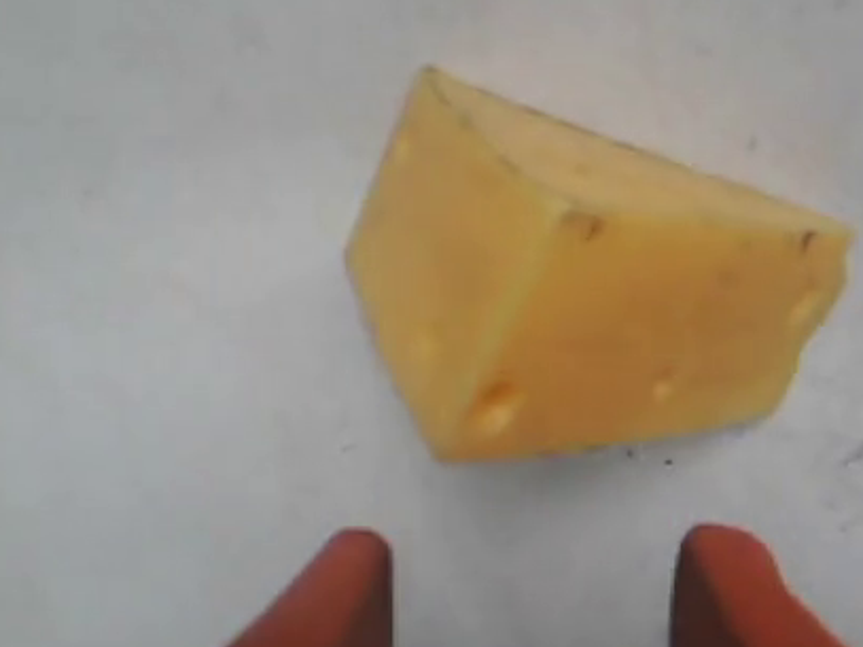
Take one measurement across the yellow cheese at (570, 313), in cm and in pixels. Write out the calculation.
Actual size ~ 7.1 cm
Endpoints: (352, 231), (783, 394)
Apparent size = sqrt((783 - 352)**2 + (394 - 231)**2) = 461 px
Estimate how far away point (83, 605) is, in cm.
18.3
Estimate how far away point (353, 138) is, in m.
0.152
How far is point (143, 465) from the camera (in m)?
0.172
